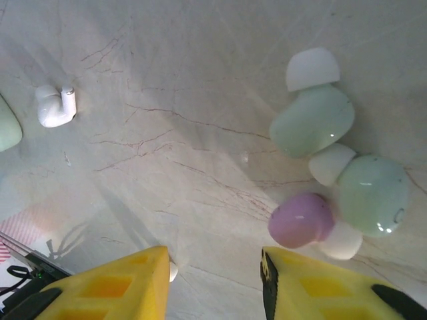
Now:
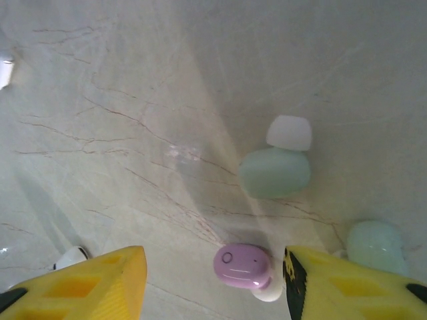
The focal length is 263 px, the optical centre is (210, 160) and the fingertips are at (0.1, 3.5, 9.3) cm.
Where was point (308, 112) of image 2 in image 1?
[331, 38]
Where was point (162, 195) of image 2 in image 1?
[211, 181]
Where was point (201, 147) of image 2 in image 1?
[232, 119]
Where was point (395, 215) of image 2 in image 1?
out of view
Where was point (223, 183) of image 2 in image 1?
[264, 151]
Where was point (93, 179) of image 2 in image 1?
[152, 179]
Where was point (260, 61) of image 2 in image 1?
[261, 4]
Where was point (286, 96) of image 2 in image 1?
[299, 31]
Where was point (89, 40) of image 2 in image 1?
[117, 50]
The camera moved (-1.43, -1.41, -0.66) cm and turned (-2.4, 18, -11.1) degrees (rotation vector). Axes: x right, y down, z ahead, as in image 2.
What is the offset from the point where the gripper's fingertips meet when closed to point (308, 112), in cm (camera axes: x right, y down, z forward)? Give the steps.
In image 1: (331, 38)
Lens distortion: small
Corrected for the turn = (331, 38) rotated by (2.4, -18, 11.1) degrees = (262, 53)
Shift in y = 53 - 112 = -59 px
Pixels from centre = 53 - 160 = -107 px
Depth = (focal length * move down - pixels from centre * move ahead) / shift = (263 * (-1.41) - (-107) * (-0.66)) / (-59) = (-370.83 - 70.62) / (-59) = -441.45 / (-59) = 7.5 cm
Right of the camera = (x - centre x) * depth / focal length = (308 - 210) * 7.5 / 263 = 2.8 cm
Down from the camera = (y - centre y) * depth / focal length = (112 - 160) * 7.5 / 263 = -1.4 cm
From the fingertips = (right, down, depth) - fingertips = (2.8, -1.4, 7.5) - (0.1, 3.5, 9.3) = (2.7, -4.9, -1.8) cm
Between the fingers? no
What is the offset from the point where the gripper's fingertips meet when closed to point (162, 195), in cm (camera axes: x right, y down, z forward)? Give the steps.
In image 1: (211, 181)
Lens distortion: small
Corrected for the turn = (211, 181) rotated by (2.4, -18, 11.1) degrees = (123, 162)
Shift in x = 123 - 162 = -39 px
Pixels from centre = 123 - 210 = -87 px
Depth = (focal length * move right - pixels from centre * move ahead) / shift = (263 * (-1.43) - (-87) * (-0.66)) / (-39) = (-376.09 - 57.42) / (-39) = -433.51 / (-39) = 11.1 cm
Right of the camera = (x - centre x) * depth / focal length = (162 - 210) * 11.1 / 263 = -2.0 cm
Down from the camera = (y - centre y) * depth / focal length = (195 - 160) * 11.1 / 263 = 1.5 cm
From the fingertips = (right, down, depth) - fingertips = (-2.0, 1.5, 11.1) - (0.1, 3.5, 9.3) = (-2.1, -2.0, 1.8) cm
Between the fingers? no
